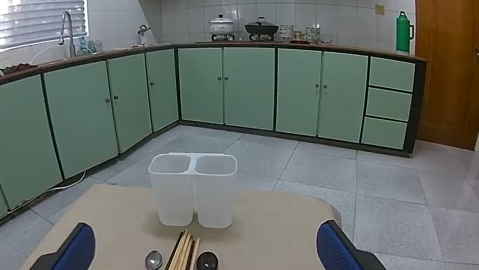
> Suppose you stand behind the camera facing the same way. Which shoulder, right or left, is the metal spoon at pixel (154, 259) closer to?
left
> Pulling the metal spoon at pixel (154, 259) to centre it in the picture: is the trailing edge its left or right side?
left
